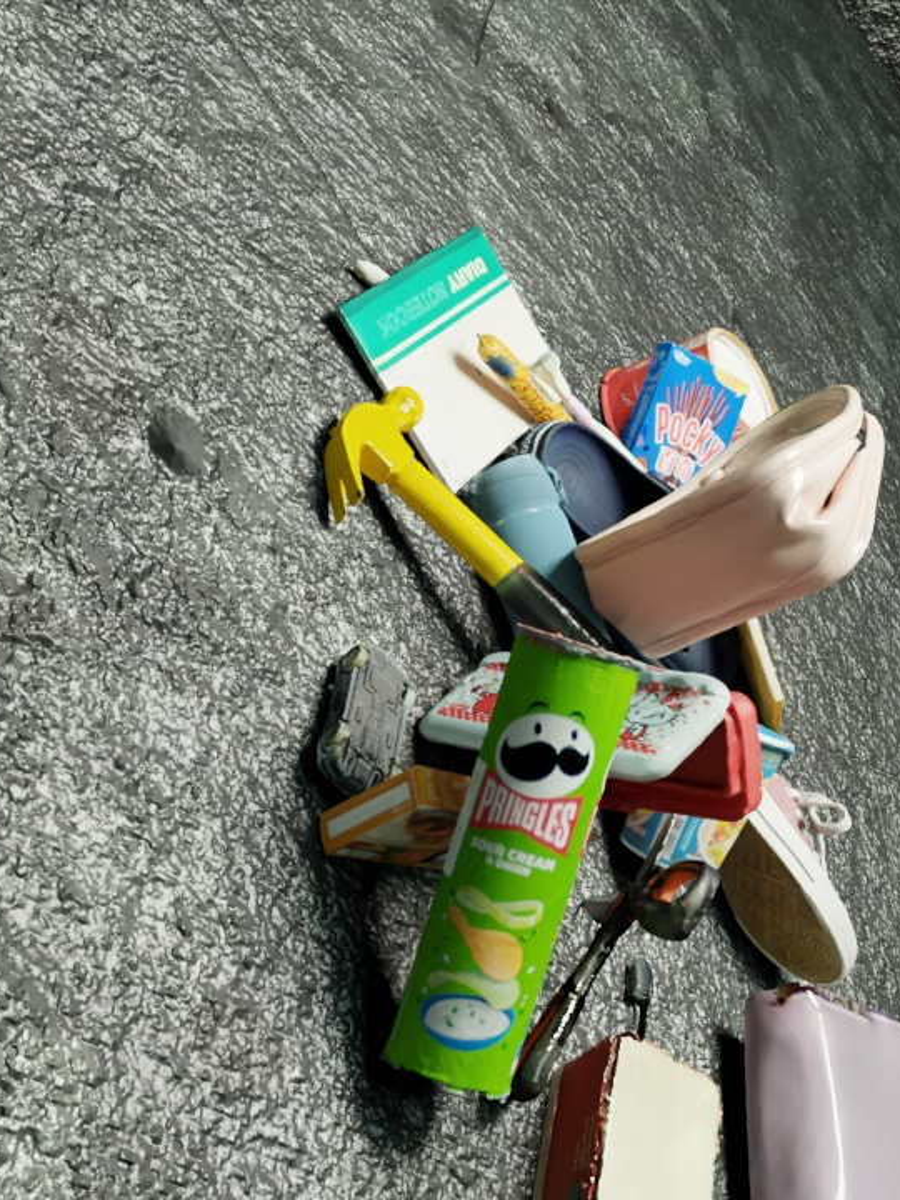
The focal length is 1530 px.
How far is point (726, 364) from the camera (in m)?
1.284
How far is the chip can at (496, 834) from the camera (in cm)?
79.0
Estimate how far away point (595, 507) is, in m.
1.107
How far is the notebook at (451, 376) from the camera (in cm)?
112.4
